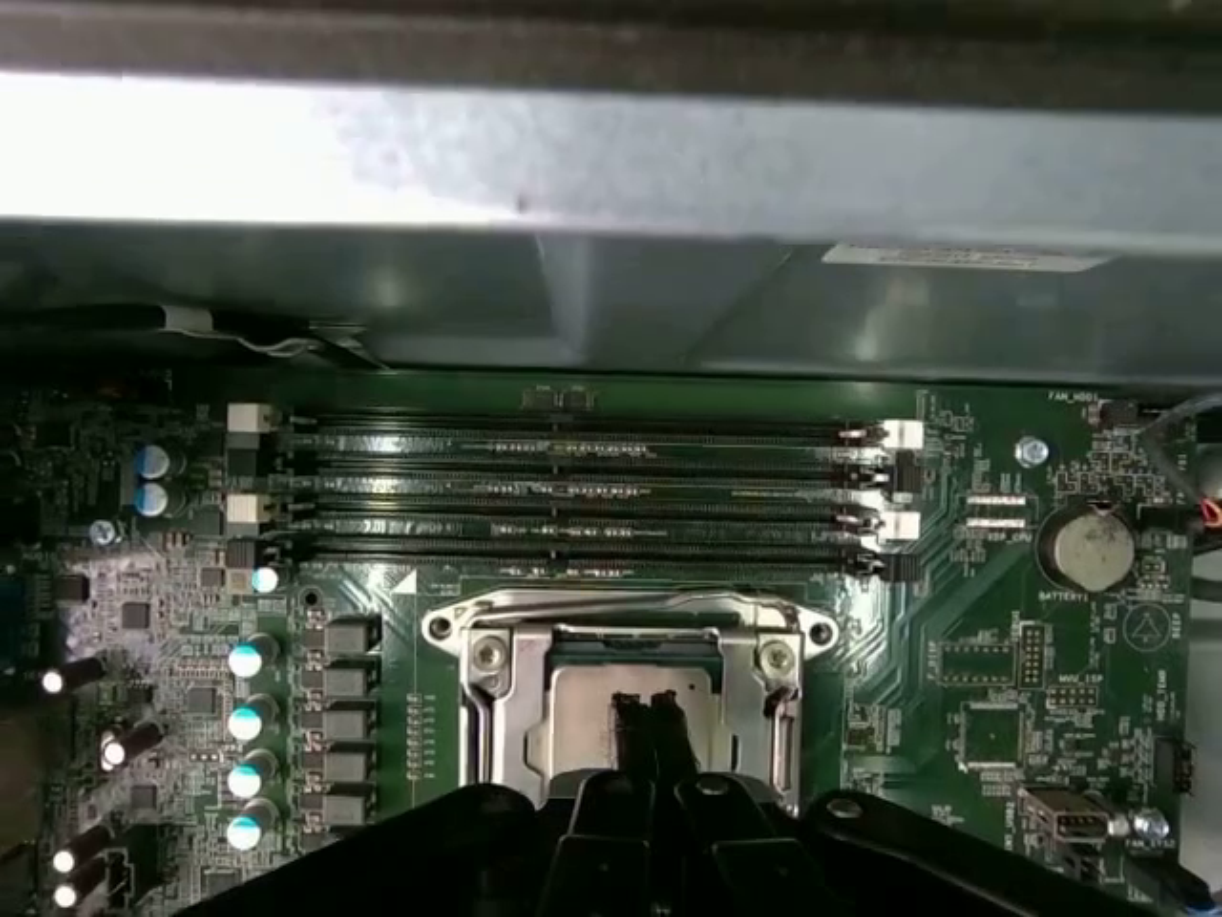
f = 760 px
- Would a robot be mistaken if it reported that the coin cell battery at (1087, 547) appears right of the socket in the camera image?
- No
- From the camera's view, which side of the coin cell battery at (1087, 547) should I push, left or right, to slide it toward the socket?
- Right
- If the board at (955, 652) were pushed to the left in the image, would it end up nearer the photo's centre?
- Yes
